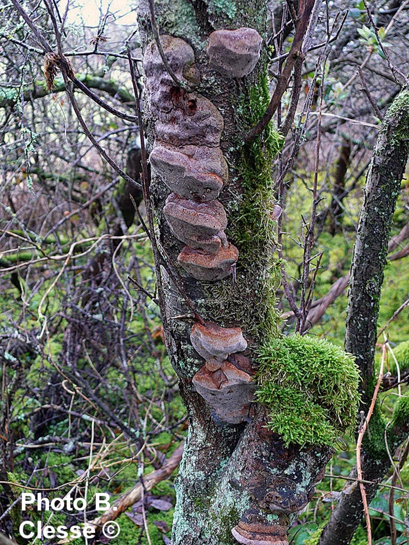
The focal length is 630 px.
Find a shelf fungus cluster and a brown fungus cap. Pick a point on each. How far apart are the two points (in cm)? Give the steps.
Shelf fungus cluster: pixel (189, 162), depth ~ 58.6 cm
Brown fungus cap: pixel (190, 170), depth ~ 58.2 cm
Difference in the image plane ~ 0.8 cm
Depth difference = 58.6 - 58.2 = 0.4 cm
Total distance = sqrt(difference in the image plane**2 + depth difference**2) = sqrt(0.8**2 + 0.4**2) = 0.9 cm
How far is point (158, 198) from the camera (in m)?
0.641
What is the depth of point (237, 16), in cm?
58.4
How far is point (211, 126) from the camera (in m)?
0.600
